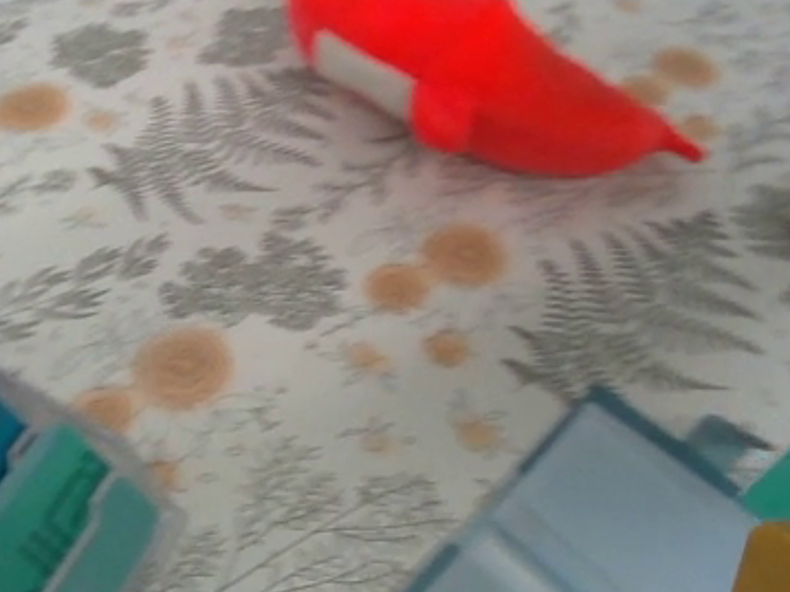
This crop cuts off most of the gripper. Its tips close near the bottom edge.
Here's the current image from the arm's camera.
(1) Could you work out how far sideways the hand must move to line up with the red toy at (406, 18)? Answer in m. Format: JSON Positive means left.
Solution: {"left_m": -0.047}
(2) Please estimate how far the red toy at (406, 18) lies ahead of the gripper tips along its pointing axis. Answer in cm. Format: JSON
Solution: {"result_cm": 35.9}
